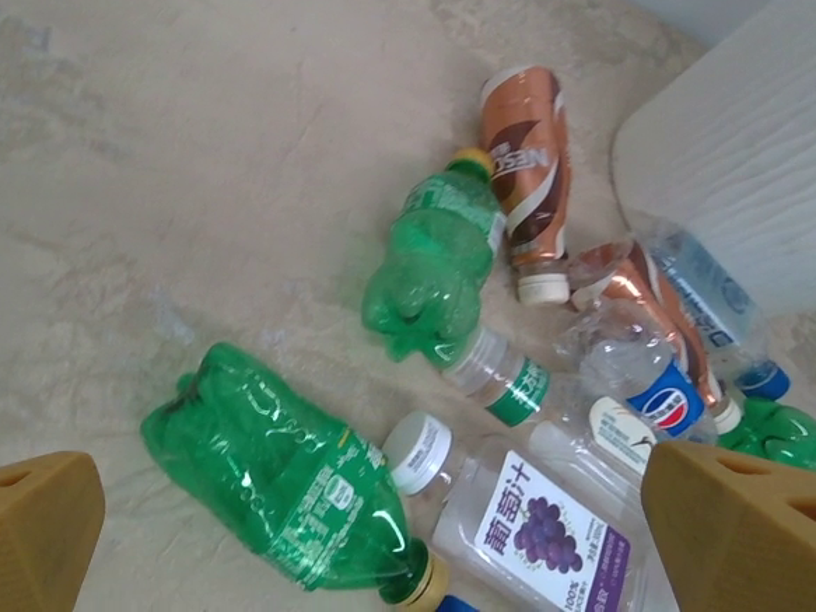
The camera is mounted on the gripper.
Prompt: Which way should I jog the tool to line it up with the crushed green bottle located at (774, 430), left or right? Return JSON.
Response: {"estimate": "right"}

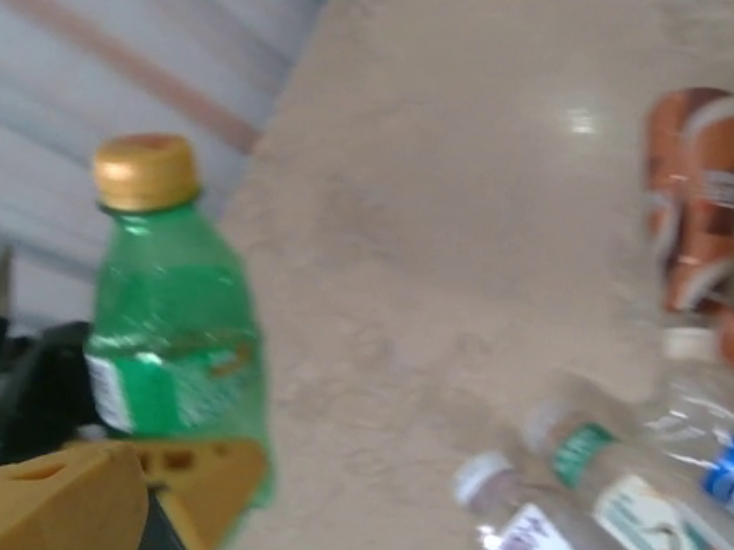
Prompt: Which way should I jog the tool to line it up with the green bottle located at (173, 349), left or right? Return JSON.
Response: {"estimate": "left"}

